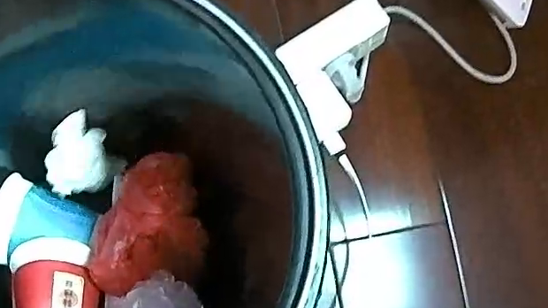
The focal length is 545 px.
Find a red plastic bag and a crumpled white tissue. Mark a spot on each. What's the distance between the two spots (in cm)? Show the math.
Red plastic bag: at (152, 227), depth ~ 36.3 cm
Crumpled white tissue: at (78, 156), depth ~ 37.9 cm
Gap in the image plane ~ 7.3 cm
Depth gap = 37.9 - 36.3 = 1.6 cm
Distance = sqrt(gap in the image plane**2 + depth gap**2) = sqrt(7.3**2 + 1.6**2) = 7.5 cm
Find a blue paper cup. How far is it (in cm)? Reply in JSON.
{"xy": [37, 217], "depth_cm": 38.3}
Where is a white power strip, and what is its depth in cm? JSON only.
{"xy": [333, 54], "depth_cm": 43.6}
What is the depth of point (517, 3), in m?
0.529
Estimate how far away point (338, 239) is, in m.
0.461
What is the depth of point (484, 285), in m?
0.463
